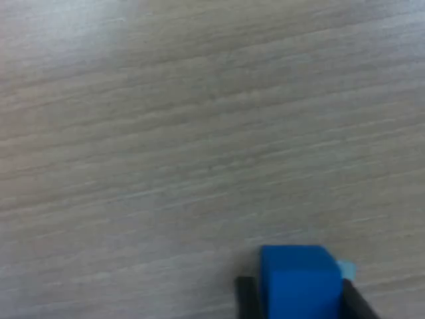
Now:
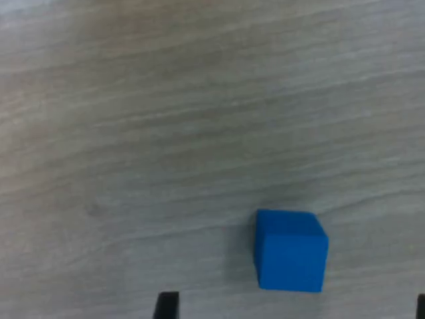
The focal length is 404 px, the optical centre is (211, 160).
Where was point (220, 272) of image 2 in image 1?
out of view
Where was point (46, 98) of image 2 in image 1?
out of view
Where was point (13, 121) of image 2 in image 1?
out of view
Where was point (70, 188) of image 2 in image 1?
out of view
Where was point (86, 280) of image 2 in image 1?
out of view
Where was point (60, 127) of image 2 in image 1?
out of view
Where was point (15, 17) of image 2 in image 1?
out of view
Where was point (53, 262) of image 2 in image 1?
out of view
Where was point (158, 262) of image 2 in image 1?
out of view
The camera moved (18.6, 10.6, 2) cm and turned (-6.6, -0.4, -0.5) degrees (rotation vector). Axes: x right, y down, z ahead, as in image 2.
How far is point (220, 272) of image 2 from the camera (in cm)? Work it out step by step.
In image 1: out of view, so can't triangulate
Depth ≈ 19.4 cm
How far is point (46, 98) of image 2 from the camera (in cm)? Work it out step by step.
In image 1: out of view, so can't triangulate
Depth ≈ 17.1 cm
